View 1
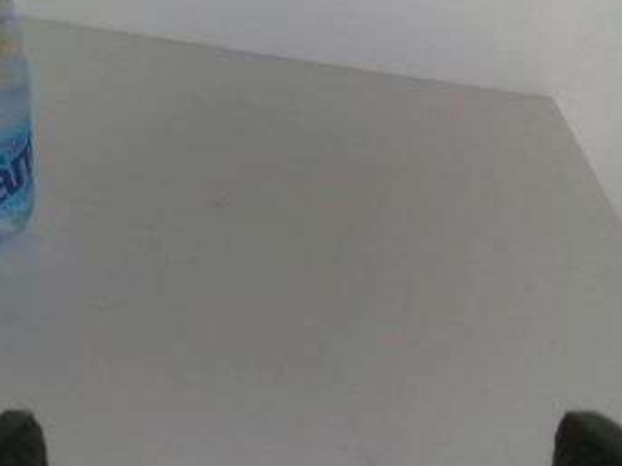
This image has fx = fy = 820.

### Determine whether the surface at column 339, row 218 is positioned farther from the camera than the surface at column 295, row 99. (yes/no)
No

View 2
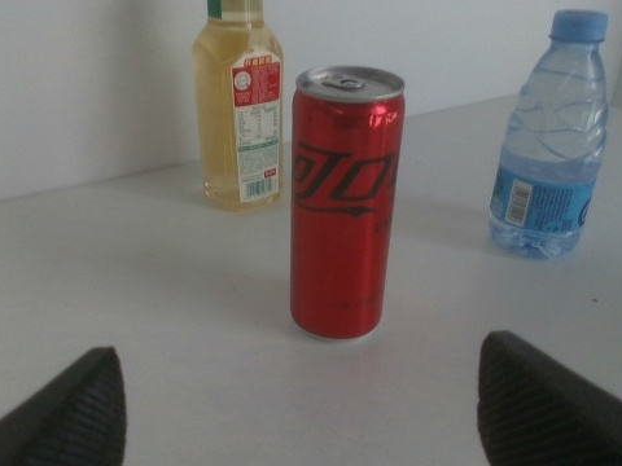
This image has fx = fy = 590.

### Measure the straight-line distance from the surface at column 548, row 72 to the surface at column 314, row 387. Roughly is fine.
That's roughly 10 in.

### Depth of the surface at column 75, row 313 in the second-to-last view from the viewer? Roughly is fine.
That's 14 in.

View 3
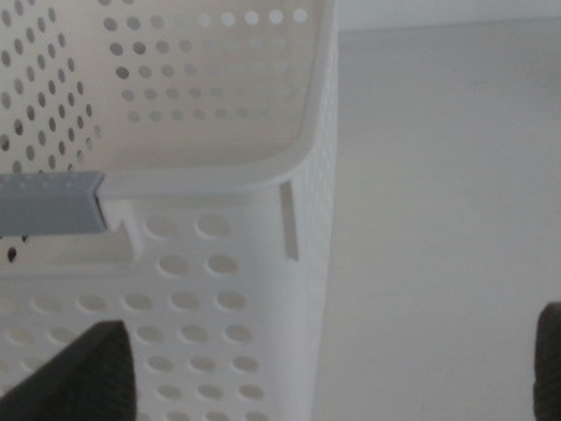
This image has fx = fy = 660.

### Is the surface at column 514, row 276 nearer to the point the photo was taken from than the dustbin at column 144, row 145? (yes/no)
Yes

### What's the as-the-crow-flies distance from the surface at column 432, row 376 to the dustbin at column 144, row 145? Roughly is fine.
10 in or so.

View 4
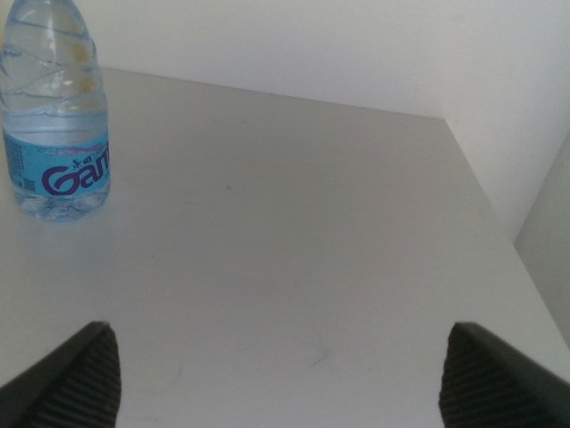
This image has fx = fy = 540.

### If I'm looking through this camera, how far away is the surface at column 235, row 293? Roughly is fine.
Depth: 13 in.

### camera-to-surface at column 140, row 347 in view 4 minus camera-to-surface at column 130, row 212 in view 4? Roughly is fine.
Just about -4 in.

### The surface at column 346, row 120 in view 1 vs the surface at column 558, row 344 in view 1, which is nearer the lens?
Closer: the surface at column 558, row 344 in view 1

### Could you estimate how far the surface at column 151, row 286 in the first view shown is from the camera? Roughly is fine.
15 in, roughly.

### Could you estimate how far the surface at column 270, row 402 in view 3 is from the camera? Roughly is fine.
I'd say 10 in.

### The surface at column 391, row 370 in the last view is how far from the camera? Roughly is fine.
Approximately 12 in.

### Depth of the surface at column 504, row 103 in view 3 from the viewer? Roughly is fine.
Its depth is about 18 in.

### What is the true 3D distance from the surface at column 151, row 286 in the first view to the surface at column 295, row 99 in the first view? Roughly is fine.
I get 10 in.

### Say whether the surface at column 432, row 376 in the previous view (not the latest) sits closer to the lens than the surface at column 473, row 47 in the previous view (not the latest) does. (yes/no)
Yes

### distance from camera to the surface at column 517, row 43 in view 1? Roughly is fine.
25 in from the camera.

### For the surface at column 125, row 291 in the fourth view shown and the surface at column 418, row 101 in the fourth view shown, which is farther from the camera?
It would be the surface at column 418, row 101 in the fourth view shown.

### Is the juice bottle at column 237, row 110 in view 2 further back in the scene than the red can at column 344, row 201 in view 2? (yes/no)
Yes

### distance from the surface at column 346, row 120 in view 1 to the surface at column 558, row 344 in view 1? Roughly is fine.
About 9 in.

